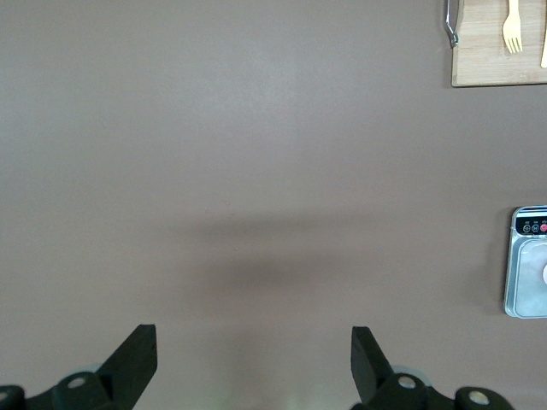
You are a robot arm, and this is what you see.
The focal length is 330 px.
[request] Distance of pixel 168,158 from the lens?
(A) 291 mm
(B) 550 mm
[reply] B
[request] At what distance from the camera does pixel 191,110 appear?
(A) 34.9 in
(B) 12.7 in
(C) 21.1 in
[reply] C
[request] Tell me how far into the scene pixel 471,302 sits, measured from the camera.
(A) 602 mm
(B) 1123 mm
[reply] A
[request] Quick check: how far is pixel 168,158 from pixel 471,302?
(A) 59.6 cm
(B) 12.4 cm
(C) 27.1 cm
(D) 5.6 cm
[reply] A
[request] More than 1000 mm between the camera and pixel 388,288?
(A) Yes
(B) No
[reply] B
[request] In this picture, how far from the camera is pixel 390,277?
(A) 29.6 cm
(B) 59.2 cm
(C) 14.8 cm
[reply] B
